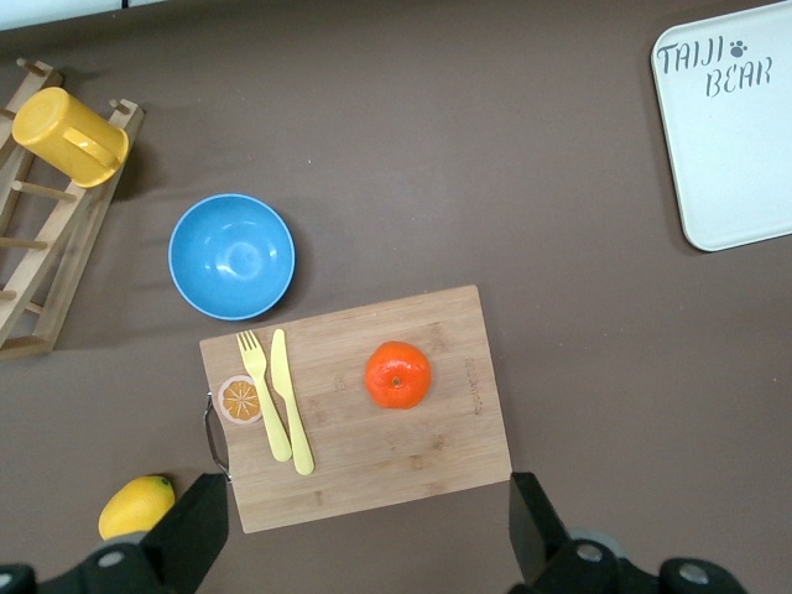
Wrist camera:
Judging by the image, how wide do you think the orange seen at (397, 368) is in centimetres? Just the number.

7.0

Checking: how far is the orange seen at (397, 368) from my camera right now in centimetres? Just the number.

50.2

